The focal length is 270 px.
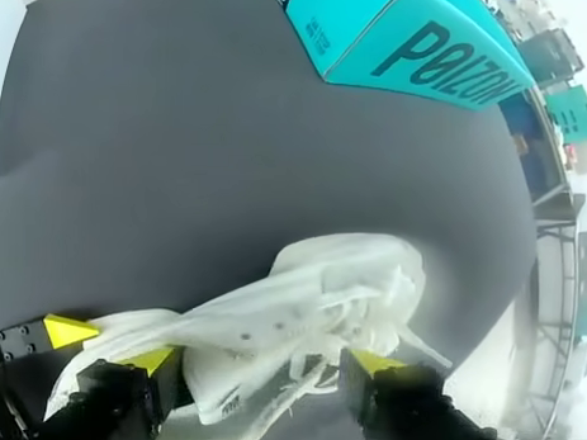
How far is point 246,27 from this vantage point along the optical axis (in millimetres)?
243

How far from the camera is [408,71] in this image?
0.259 m

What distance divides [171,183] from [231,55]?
14.8 cm

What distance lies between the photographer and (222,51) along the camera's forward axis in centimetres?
22.6

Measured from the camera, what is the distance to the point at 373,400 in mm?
76

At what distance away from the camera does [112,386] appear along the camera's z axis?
0.056 m

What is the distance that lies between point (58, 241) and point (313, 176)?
223 mm

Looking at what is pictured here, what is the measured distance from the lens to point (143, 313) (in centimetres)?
16.4

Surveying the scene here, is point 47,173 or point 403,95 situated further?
point 403,95

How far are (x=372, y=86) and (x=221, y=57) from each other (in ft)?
0.578

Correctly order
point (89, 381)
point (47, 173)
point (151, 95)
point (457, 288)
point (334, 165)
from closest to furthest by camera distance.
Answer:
point (89, 381)
point (47, 173)
point (151, 95)
point (334, 165)
point (457, 288)

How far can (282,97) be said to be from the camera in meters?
0.241

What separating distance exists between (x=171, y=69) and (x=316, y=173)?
0.169 m

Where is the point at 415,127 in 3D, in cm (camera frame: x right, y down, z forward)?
(16.0, -12.3, 31.0)

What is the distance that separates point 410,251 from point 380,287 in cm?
4.7

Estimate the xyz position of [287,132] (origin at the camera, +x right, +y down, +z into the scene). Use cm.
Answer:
(-0.5, -8.0, 23.6)

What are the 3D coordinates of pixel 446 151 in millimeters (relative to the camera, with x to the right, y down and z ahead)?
(221, -103, 332)

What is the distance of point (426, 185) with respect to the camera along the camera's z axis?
0.976 ft

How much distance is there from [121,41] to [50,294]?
0.253 m

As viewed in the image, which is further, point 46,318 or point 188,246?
point 188,246

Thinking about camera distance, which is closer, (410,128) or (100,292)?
(100,292)

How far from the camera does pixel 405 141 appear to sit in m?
0.295

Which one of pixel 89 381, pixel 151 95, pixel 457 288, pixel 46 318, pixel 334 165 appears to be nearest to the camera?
pixel 89 381
